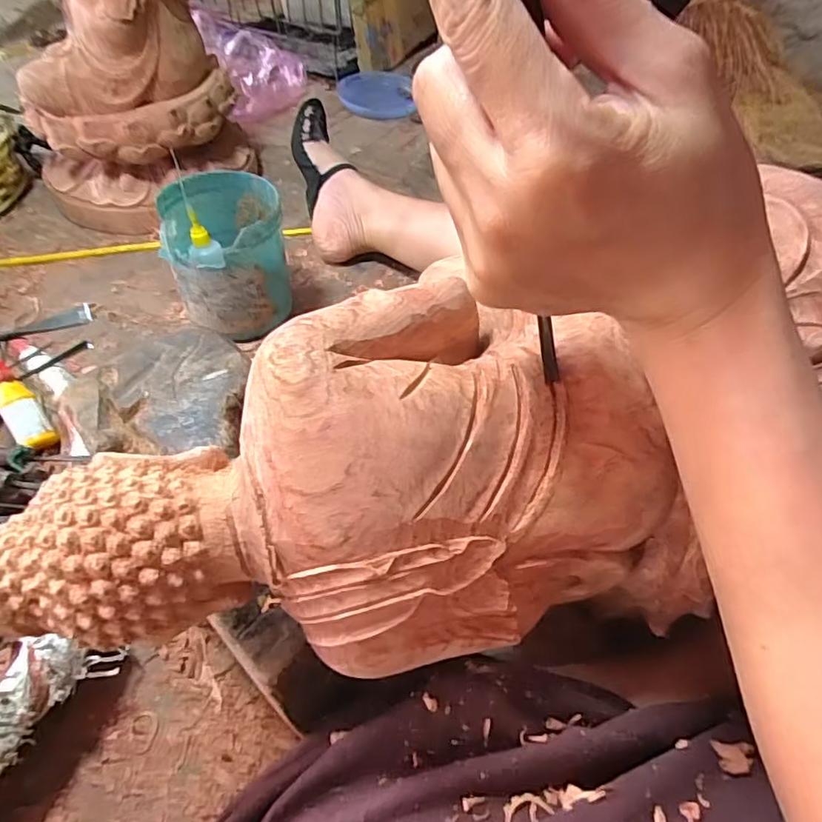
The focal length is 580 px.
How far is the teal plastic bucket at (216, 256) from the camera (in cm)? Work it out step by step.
Opposite edges: (232, 171), (233, 341)
Real span ≈ 16.3 cm
Span in pixels = √((233 - 232)² + (341 - 171)²) = 170 px
Distance from the camera = focal length × real span / span in pixels = 580 × 16.3 / 170 = 55.6 cm
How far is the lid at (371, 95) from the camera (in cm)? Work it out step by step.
Opposite edges: (338, 98), (411, 90)
Real span ≈ 11.6 cm
Span in pixels = √((411 - 338)² + (98 - 90)²) = 73 px
Distance from the camera = focal length × real span / span in pixels = 580 × 11.6 / 73 = 92.2 cm
